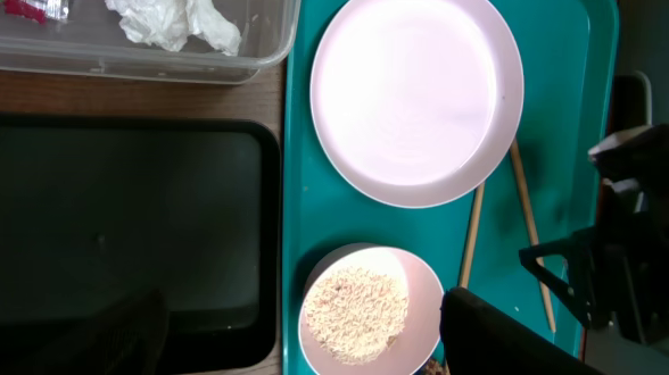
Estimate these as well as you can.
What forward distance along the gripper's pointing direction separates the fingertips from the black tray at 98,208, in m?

About 0.168 m

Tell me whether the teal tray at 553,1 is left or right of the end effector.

Right

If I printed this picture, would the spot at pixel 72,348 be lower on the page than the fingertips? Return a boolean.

True

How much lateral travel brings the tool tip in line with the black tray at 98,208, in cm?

15.8 cm to the left

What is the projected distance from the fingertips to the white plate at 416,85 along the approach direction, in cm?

About 24.4 cm

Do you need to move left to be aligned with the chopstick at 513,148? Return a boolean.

False

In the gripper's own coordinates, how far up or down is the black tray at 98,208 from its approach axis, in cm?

7.6 cm down

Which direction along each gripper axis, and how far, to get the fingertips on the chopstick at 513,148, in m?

0.191 m to the right, 0.058 m down, 0.244 m forward

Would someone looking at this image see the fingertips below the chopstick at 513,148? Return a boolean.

True

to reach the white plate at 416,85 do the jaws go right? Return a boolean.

True

